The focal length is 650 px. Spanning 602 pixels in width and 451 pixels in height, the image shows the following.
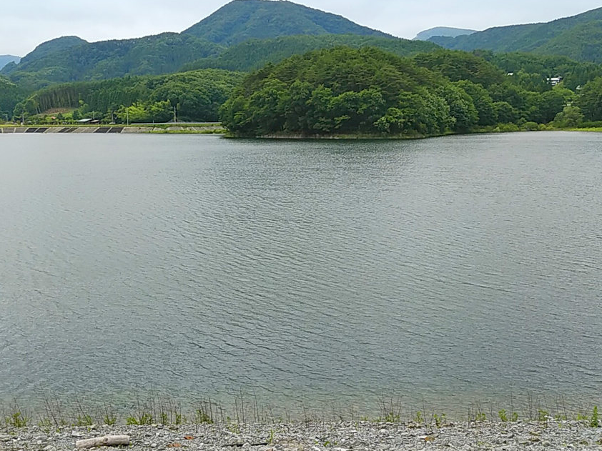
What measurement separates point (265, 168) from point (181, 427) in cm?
3900

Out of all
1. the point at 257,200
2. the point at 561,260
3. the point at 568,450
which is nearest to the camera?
the point at 568,450

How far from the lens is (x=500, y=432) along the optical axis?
8.58 metres

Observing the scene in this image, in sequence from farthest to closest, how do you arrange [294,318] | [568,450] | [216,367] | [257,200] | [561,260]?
[257,200], [561,260], [294,318], [216,367], [568,450]

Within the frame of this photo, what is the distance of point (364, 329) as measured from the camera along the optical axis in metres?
13.5

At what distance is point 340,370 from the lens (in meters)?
11.4

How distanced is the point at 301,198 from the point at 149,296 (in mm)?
16494

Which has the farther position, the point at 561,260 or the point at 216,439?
the point at 561,260

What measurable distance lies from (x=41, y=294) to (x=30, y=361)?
4.78 meters

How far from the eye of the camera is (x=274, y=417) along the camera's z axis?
9589 millimetres

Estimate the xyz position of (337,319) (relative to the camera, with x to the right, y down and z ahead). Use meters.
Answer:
(0.79, 2.02, 14.13)

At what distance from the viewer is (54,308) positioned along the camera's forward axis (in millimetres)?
15272

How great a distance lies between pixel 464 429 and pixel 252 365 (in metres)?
4.19

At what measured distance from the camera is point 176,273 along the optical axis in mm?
18242

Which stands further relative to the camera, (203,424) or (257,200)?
(257,200)

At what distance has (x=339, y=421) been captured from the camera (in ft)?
30.3

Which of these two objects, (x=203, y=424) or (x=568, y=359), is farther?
(x=568, y=359)

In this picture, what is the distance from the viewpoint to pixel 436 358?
467 inches

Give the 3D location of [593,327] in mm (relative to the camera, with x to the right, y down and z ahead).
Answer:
(5811, 2026, 13193)

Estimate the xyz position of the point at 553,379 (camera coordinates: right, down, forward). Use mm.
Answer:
(4141, 2512, 10902)

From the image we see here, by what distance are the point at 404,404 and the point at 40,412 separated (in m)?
5.47

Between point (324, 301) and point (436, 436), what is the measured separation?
716 cm

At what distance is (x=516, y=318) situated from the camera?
13.9 metres
